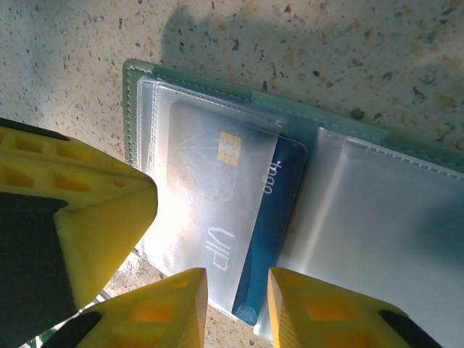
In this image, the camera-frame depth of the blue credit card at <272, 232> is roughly 10.3 centimetres.
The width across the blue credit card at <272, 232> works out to 1.1 centimetres.
